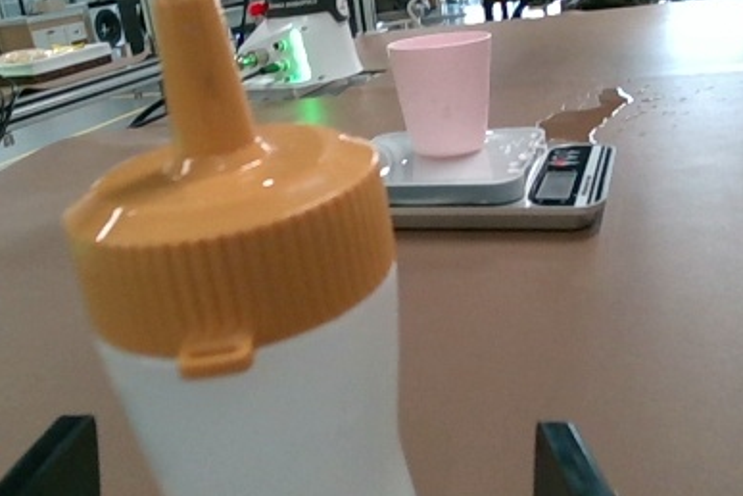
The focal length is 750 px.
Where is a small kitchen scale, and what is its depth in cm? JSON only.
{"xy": [527, 181], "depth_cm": 51.8}
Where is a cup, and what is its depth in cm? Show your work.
Pixel: (440, 70)
Endpoints: (398, 94), (488, 94)
Span in the image = 488 - 398 = 90 px
True span ≈ 6.6 cm
Distance from the camera = focal length · true span / span in the image = 750 · 6.6 / 90 = 55.0 cm
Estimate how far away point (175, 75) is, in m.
0.12
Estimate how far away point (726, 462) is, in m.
0.26
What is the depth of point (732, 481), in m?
0.26
